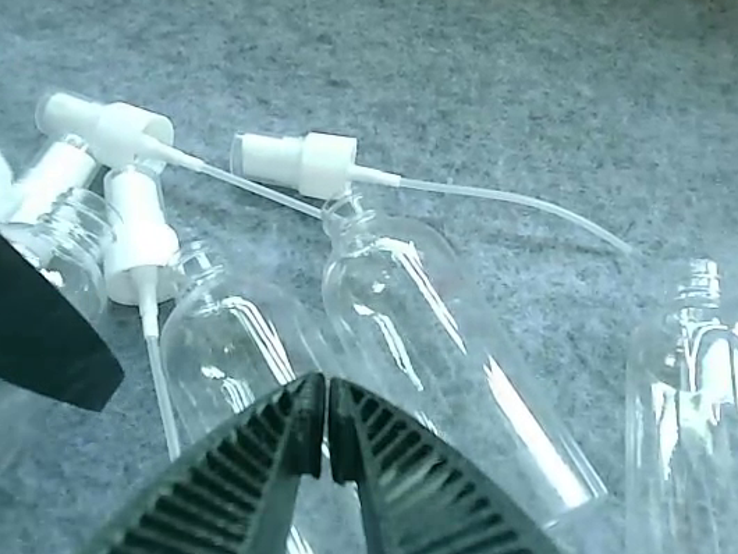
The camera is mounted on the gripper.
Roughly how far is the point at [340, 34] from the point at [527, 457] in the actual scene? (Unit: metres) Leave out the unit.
0.190

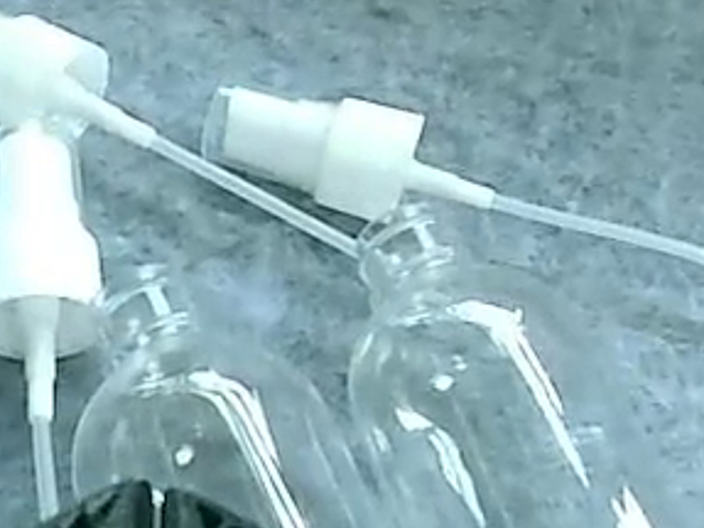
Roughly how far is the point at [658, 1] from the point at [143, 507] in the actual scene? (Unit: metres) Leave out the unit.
0.211

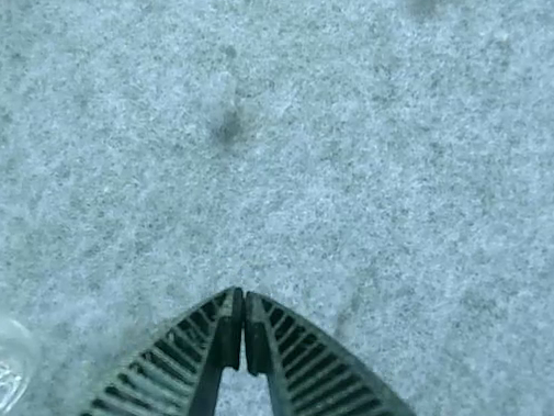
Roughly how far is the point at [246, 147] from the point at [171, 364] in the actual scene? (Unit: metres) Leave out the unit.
0.102

